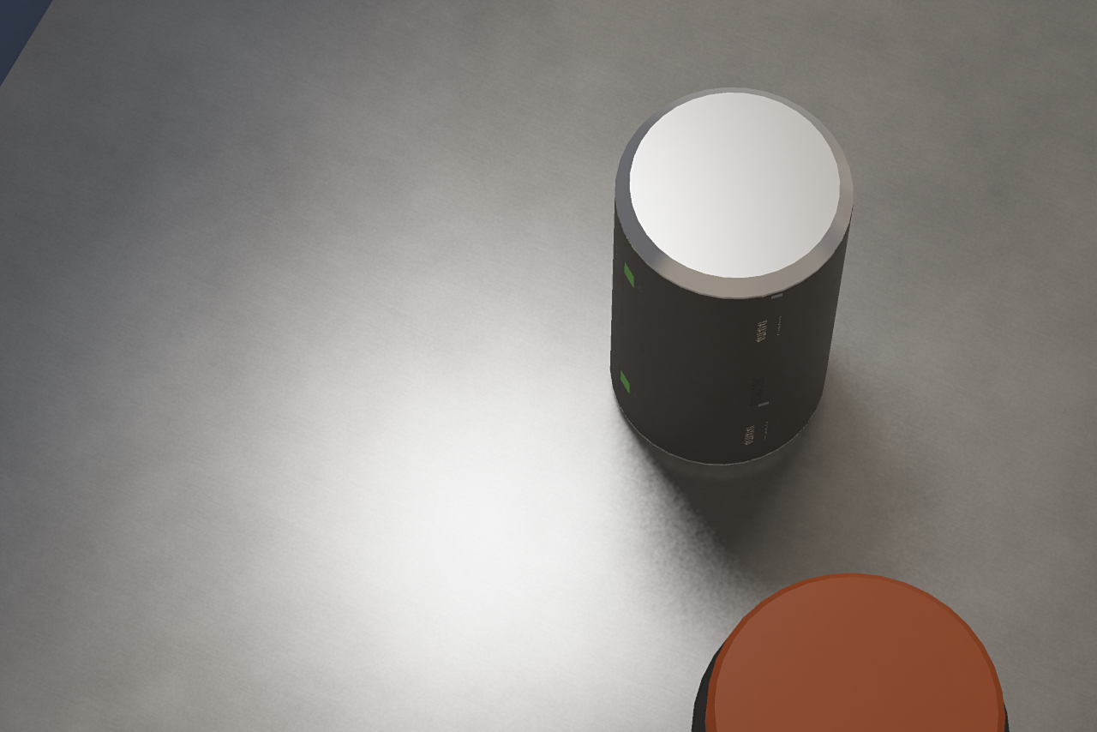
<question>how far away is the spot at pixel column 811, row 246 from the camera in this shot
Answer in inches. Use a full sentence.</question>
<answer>From where the picture was taken, the spot at pixel column 811, row 246 is about 37.6 inches away.</answer>
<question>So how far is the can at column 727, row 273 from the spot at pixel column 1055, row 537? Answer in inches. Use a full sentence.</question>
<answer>The distance separating the can at column 727, row 273 and the spot at pixel column 1055, row 537 is roughly 6.4 inches.</answer>
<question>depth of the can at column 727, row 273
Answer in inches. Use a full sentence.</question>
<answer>In camera coordinates, the can at column 727, row 273 has a depth of 37.5 inches.</answer>
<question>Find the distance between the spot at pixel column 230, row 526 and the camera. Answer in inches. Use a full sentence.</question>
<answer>Seen from the camera, the spot at pixel column 230, row 526 lies at a depth of 41.5 inches.</answer>
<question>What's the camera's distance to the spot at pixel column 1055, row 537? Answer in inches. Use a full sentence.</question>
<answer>From the lens, the spot at pixel column 1055, row 537 is about 41.4 inches away.</answer>
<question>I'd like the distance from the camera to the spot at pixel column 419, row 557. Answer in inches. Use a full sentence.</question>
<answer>In this image, the depth of the spot at pixel column 419, row 557 is roughly 41.3 inches.</answer>
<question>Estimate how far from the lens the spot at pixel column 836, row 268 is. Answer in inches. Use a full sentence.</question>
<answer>The spot at pixel column 836, row 268 is at a depth of 38.4 inches.</answer>
